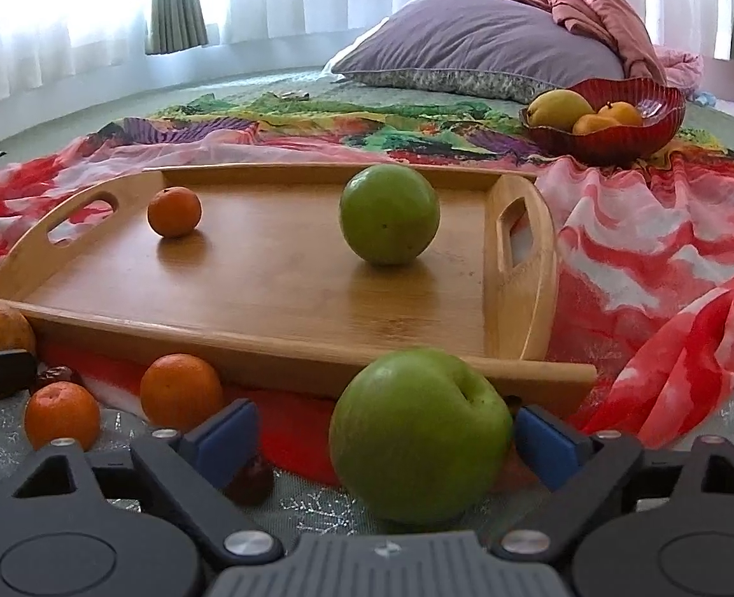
**Question:** Looking at this photo, what's the depth of pixel 608,374 in centimeters?
**Answer:** 18.8

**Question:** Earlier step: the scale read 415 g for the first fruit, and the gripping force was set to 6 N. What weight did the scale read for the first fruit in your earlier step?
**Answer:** The scale read 415 g for the first fruit.

**Question:** Give the depth of the green apple at 389,215 relative to the camera. Report lengths in centimeters.
**Answer:** 24.6

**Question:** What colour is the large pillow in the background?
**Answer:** Greyish purple

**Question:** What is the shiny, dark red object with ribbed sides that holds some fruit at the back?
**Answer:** It is a bowl.

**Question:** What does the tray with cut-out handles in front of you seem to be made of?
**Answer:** The tray seems to be made of wood.

